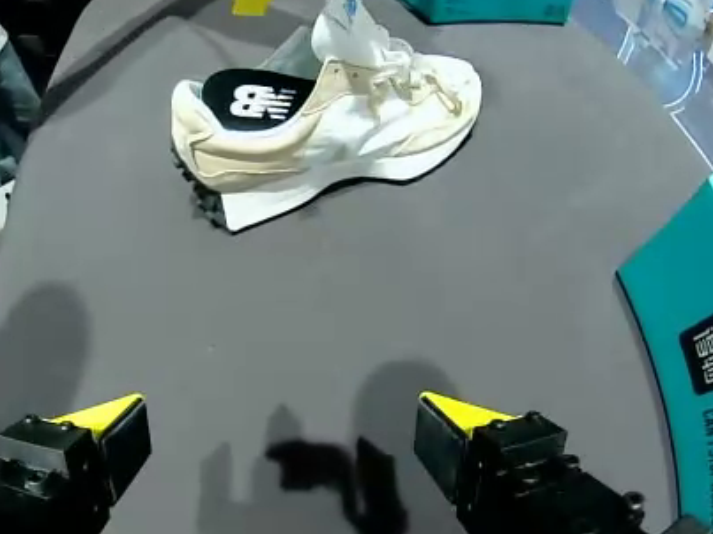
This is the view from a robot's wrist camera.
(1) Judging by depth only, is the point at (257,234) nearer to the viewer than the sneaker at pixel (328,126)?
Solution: No.
